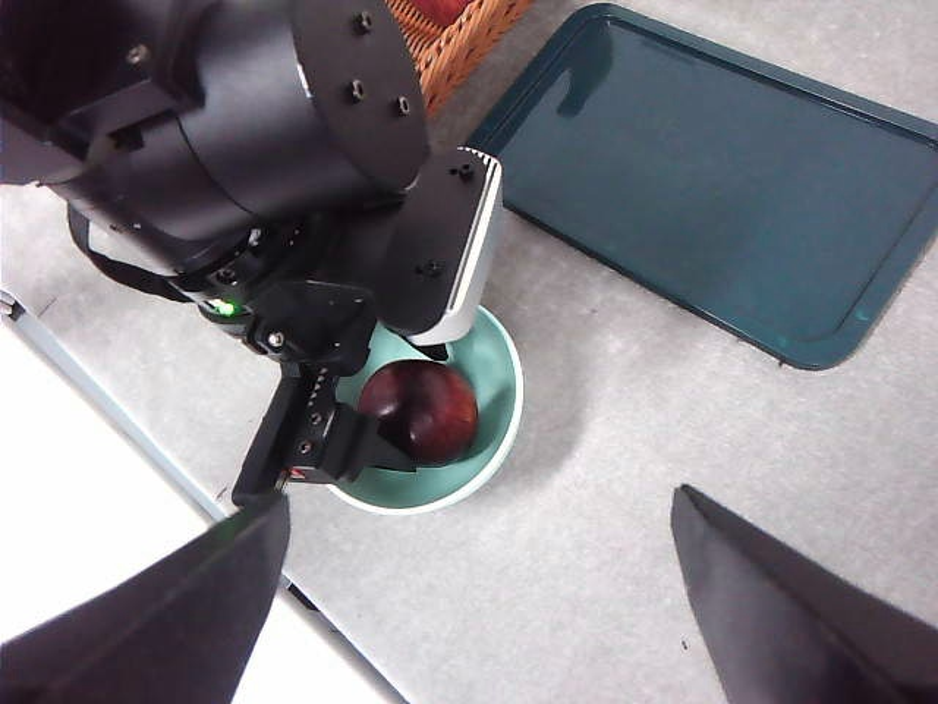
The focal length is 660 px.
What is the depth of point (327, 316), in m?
0.231
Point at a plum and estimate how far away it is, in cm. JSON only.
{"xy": [418, 412], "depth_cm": 32.9}
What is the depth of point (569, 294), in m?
0.395
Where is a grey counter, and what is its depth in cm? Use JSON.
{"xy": [614, 426], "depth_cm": 36.0}
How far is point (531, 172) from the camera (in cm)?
42.8
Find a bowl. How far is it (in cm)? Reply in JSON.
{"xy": [500, 385], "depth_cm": 36.5}
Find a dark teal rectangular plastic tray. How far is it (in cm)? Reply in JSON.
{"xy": [724, 176], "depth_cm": 39.3}
